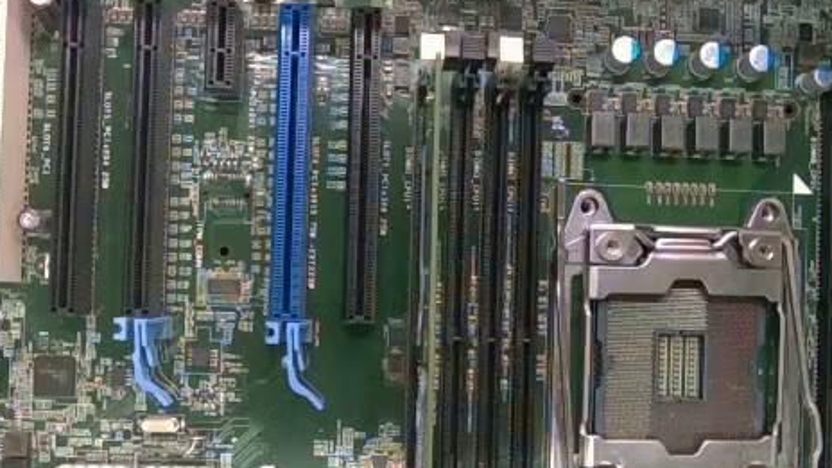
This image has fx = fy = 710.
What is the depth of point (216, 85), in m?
0.198
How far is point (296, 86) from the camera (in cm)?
20.2
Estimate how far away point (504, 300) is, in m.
0.208
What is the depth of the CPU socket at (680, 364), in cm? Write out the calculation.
True size ≈ 7.7 cm
Edge pixels: (551, 364), (809, 364)
Apparent size = 809 - 551 = 258 px
Depth = focal length * true size / apparent size = 710 * 7.7 / 258 = 21.2 cm
